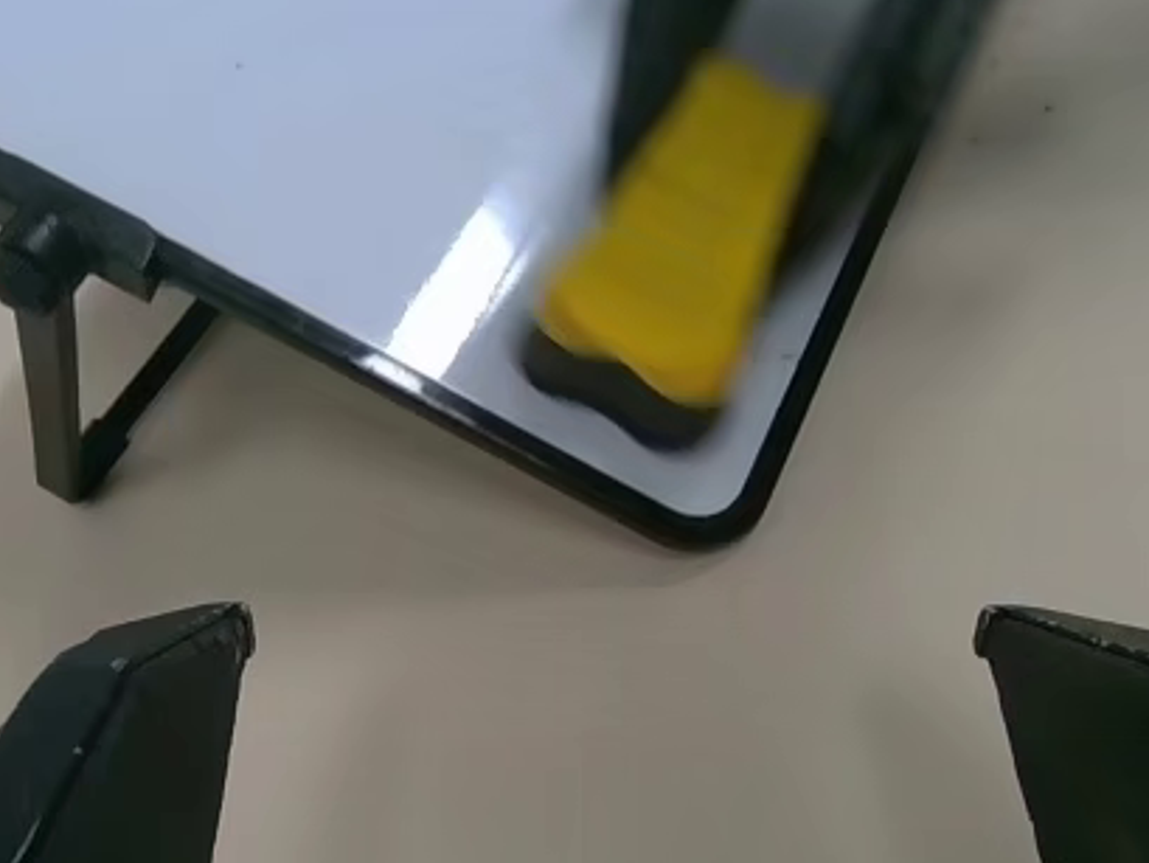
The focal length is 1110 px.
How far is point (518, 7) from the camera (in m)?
0.212
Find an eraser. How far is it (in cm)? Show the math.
Position in the image: (686, 223)
Edges: (604, 212), (771, 287)
Size in the image = √((771 - 604)² + (287 - 212)²) = 183 px
Actual size ≈ 2.9 cm
Distance = focal length × actual size / size in the image = 1110 × 2.9 / 183 = 17.6 cm
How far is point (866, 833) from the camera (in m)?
0.140
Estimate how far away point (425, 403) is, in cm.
17.9
